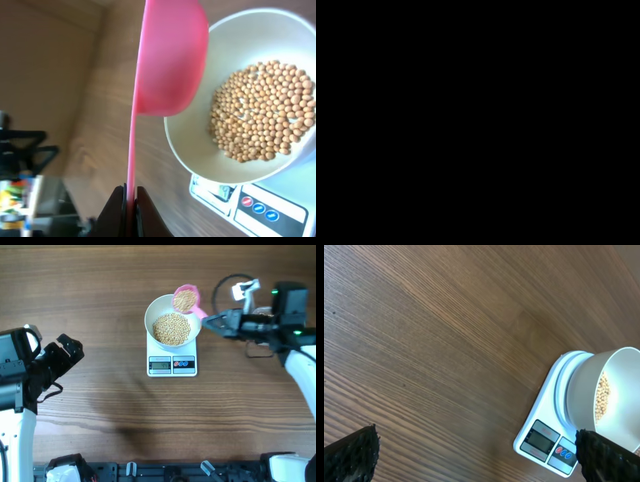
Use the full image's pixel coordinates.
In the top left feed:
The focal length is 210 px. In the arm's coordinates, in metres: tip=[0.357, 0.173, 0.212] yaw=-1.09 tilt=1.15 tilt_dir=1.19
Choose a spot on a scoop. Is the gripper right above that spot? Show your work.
Scoop: pixel (169, 60)
Spot straight below the gripper: (306, 195)
Offset right in the image ≈ 0.019 m (measured in the arm's xy plane; from this camera angle, the point appears left of the landing spot)
Offset up in the image ≈ 0.066 m
Image right, in the arm's axes = (cos(yaw), sin(yaw)) = (cos(-1.09), sin(-1.09)) = (0.462, -0.887)
Image up, in the arm's axes = (-sin(yaw), cos(yaw)) = (0.887, 0.462)
Move = offset right * image right + offset up * image up = 0.019 * (0.462, -0.887) + 0.066 * (0.887, 0.462) = (0.067, 0.014) m
New position = tip + move = (0.357, 0.173) + (0.067, 0.014) = (0.424, 0.187) m
Distance to move = sqrt(0.067^2 + 0.014^2) = 0.068 m
Lined up (within 0.02 m)? 0.068 >= 0.02, so no
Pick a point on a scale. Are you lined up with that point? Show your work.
Scale: pixel (291, 198)
Spot straight below the gripper: (306, 195)
Offset right in the image ≈ -0.013 m
Offset up in the image ≈ -0.003 m
Image right, in the arm's axes = (cos(yaw), sin(yaw)) = (cos(-1.09), sin(-1.09)) = (0.462, -0.887)
Image up, in the arm's axes = (-sin(yaw), cos(yaw)) = (0.887, 0.462)
Move = offset right * image right + offset up * image up = -0.013 * (0.462, -0.887) + (-0.003) * (0.887, 0.462) = (-0.009, 0.010) m
New position = tip + move = (0.357, 0.173) + (-0.009, 0.010) = (0.348, 0.183) m
Distance to move = sqrt((-0.009)^2 + 0.010^2) = 0.013 m
Lined up (within 0.02 m)? 0.013 < 0.02, so yes
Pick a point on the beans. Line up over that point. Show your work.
Beans: pixel (261, 112)
Spot straight below the gripper: (306, 195)
Offset right in the image ≈ -0.013 m
Offset up in the image ≈ 0.083 m
Image right, in the arm's axes = (cos(yaw), sin(yaw)) = (cos(-1.09), sin(-1.09)) = (0.462, -0.887)
Image up, in the arm's axes = (-sin(yaw), cos(yaw)) = (0.887, 0.462)
Move = offset right * image right + offset up * image up = -0.013 * (0.462, -0.887) + 0.083 * (0.887, 0.462) = (0.068, 0.050) m
New position = tip + move = (0.357, 0.173) + (0.068, 0.050) = (0.425, 0.223) m
Distance to move = sqrt(0.068^2 + 0.050^2) = 0.084 m
Lined up before moving (within 0.02 m)? 0.084 >= 0.02, so no
